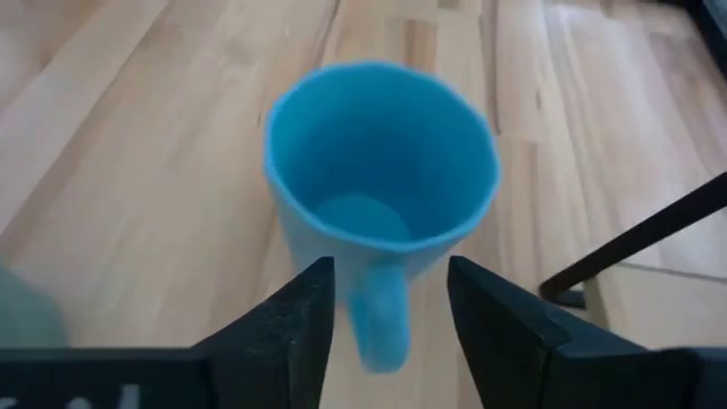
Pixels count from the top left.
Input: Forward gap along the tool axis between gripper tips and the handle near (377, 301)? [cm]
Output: 0.8 centimetres
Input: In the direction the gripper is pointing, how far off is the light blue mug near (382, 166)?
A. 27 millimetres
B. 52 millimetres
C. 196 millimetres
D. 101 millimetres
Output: D
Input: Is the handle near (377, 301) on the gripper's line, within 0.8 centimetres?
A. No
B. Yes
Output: A
